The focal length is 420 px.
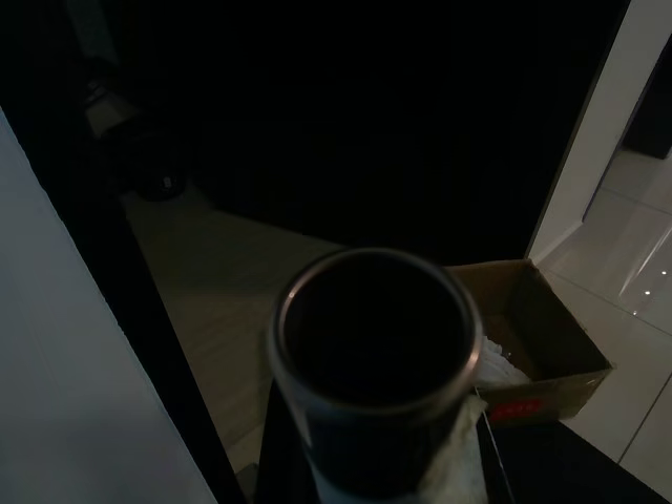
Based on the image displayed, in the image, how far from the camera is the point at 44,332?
0.820 feet

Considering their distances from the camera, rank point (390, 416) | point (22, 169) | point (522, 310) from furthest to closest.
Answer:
point (522, 310) → point (22, 169) → point (390, 416)

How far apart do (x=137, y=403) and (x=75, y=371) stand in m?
0.070

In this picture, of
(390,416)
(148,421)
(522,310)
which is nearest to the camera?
(390,416)

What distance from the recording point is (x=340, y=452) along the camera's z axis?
80mm

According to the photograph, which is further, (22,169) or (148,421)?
(148,421)

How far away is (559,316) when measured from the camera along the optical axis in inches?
31.89

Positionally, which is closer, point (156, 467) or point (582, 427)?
point (156, 467)

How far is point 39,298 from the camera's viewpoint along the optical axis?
23.7 cm

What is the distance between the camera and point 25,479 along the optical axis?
0.294 m

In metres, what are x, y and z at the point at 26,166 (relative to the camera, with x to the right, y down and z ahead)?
(-0.150, -0.043, 0.198)

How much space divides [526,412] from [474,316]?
76.6 cm

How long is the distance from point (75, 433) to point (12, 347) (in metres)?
0.100

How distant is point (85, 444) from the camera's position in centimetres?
31.6

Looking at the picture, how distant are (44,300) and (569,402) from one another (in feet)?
2.630

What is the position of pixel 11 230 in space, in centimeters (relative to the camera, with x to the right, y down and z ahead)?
(-16.6, -1.3, 20.9)

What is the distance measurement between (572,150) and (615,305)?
0.444 metres

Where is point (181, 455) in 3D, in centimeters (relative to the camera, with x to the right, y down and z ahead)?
(-15.5, 19.6, 40.9)

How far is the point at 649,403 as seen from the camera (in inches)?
32.51

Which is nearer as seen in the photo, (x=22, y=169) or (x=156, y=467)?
(x=22, y=169)

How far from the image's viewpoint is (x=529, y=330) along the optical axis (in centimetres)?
88.9

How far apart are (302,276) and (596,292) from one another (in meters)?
1.131

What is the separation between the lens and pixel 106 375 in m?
0.297
